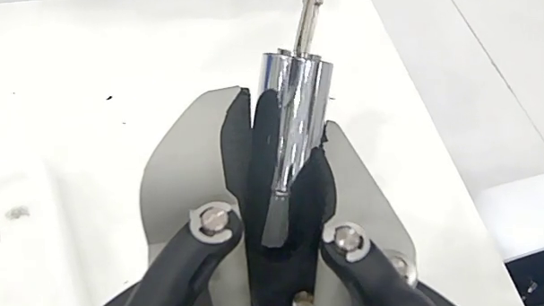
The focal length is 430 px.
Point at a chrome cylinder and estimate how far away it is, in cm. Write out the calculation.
Location: (302, 79)
Edge pixels: (274, 246), (298, 56)
Span in the image = sqrt((298 - 274)^2 + (246 - 56)^2) = 192 px
Actual span ≈ 5.0 cm
Depth = focal length * actual span / span in the image = 430 * 5.0 / 192 = 11.2 cm
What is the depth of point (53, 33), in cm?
53.8
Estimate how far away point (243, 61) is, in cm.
52.9
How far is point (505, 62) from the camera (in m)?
1.463
